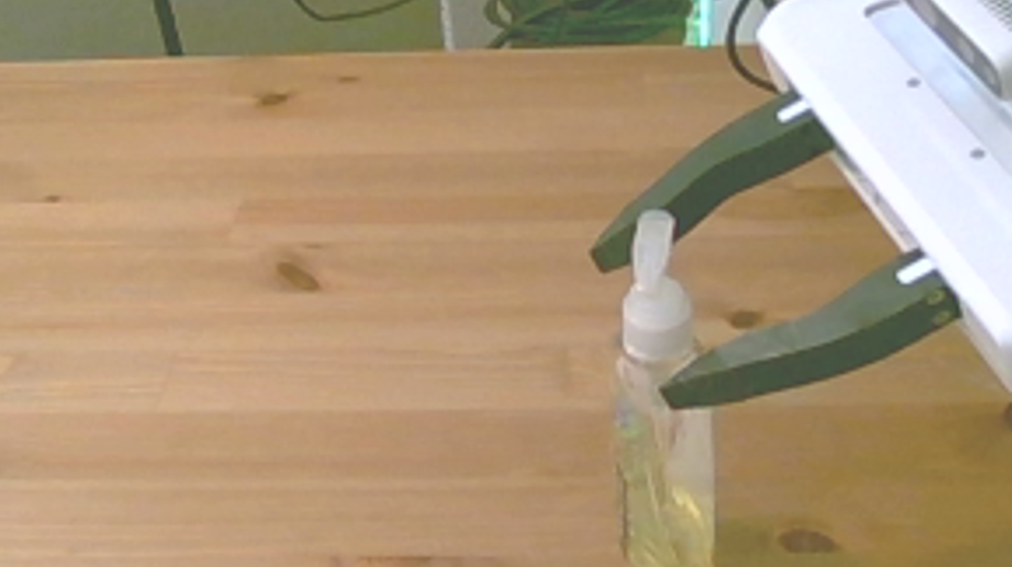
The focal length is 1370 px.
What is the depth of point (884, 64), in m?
0.52
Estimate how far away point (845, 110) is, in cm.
51.3
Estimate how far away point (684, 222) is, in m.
0.53
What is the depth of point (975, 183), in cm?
46.8
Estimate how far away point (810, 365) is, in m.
0.47
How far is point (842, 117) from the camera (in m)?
0.51
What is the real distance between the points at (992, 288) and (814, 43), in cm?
14.1
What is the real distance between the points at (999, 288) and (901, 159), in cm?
6.8
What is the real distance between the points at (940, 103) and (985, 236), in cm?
6.5
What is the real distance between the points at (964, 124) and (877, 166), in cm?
3.4
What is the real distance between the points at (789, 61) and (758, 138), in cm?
3.7
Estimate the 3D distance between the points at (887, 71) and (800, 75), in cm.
3.6
